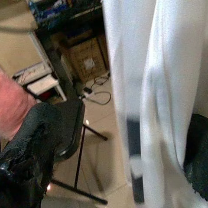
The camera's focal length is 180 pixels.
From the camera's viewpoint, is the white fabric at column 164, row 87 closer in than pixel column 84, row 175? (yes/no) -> Yes.
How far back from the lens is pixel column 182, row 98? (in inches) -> 3 in.
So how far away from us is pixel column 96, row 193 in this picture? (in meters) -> 0.88 m.
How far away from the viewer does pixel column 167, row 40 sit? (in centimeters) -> 6 cm.
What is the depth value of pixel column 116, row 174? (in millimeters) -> 915 mm.
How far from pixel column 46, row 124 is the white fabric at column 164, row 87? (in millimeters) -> 49 mm.
